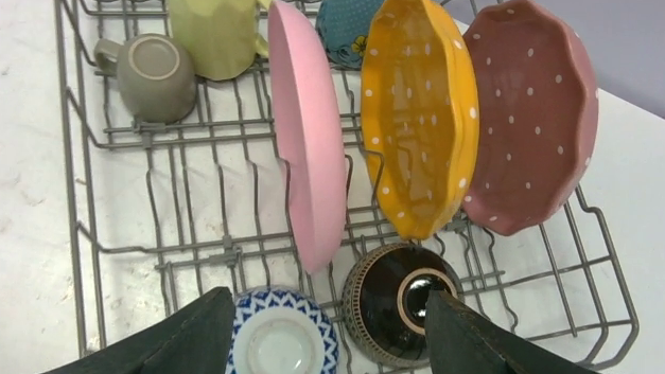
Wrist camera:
The orange dotted plate near (420, 91) sits 26 cm from the gripper's fingertips.
The pink plate near (304, 98) sits 14 cm from the gripper's fingertips.
